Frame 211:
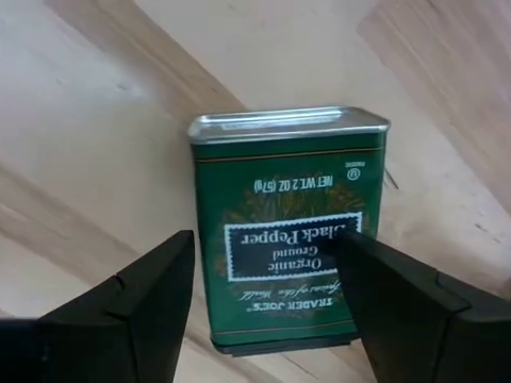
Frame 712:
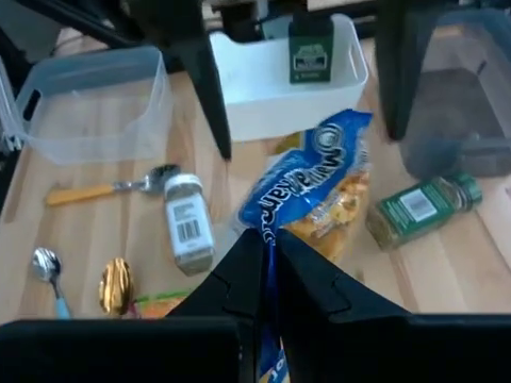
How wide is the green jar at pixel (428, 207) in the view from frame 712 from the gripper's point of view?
approximately 4.6 cm
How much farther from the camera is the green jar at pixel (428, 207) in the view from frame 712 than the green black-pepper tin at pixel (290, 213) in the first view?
23.6 cm
